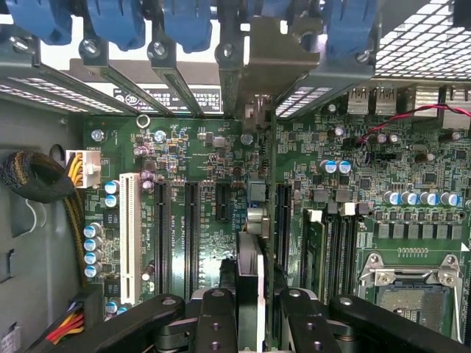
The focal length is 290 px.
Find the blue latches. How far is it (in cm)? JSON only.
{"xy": [110, 18], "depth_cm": 7.2}
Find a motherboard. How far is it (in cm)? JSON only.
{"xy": [411, 183], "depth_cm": 20.1}
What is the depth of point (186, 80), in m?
0.20
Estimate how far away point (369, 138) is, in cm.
19.4
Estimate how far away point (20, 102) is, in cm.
14.3
